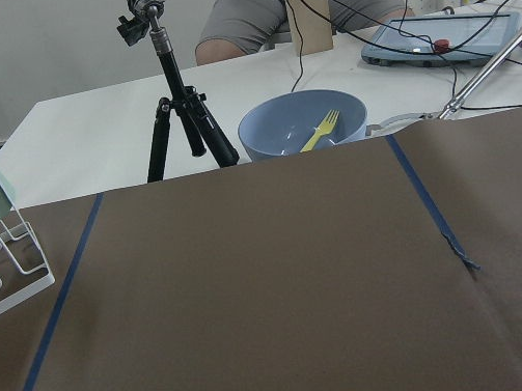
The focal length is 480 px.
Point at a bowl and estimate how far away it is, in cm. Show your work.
Location: (279, 126)
Edge pixels: (239, 133), (365, 109)
Apparent size = sqrt((365 - 239)^2 + (133 - 109)^2) = 128 px
Real size ≈ 19.4 cm
Depth = focal length * real size / apparent size = 480 * 19.4 / 128 = 72.8 cm
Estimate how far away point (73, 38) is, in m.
2.456
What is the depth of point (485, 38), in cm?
97.9
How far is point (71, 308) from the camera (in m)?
0.496
